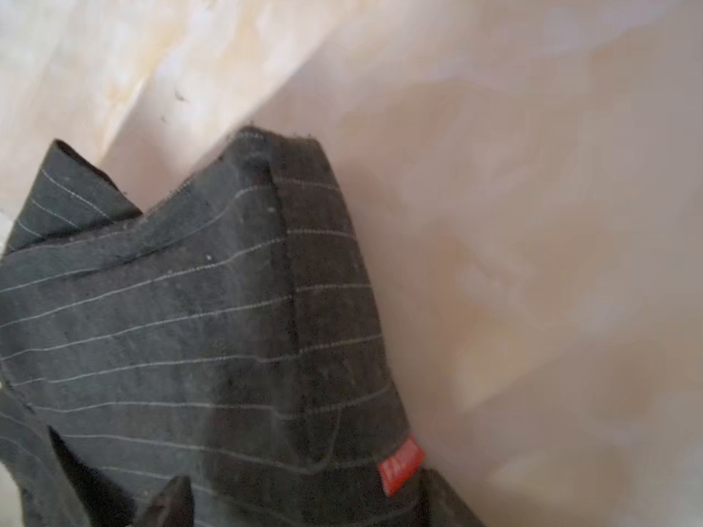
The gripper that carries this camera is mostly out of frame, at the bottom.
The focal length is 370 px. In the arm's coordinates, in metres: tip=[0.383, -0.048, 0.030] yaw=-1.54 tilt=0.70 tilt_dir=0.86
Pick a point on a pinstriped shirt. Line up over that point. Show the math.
Pinstriped shirt: at (184, 347)
Going straight down, the gripper lands at: (300, 506)
Offset right in the image ≈ -0.039 m
Offset up in the image ≈ 0.036 m
Image right, in the arm's axes = (cos(yaw), sin(yaw)) = (cos(-1.54), sin(-1.54)) = (0.031, -1.000)
Image up, in the arm's axes = (-sin(yaw), cos(yaw)) = (1.000, 0.031)
Move = offset right * image right + offset up * image up = -0.039 * (0.031, -1.000) + 0.036 * (1.000, 0.031) = (0.035, 0.040) m
New position = tip + move = (0.383, -0.048) + (0.035, 0.040) = (0.418, -0.008) m
Distance to move = sqrt(0.035^2 + 0.040^2) = 0.053 m
Already lined up (within 0.02 m)? 0.053 >= 0.02, so no
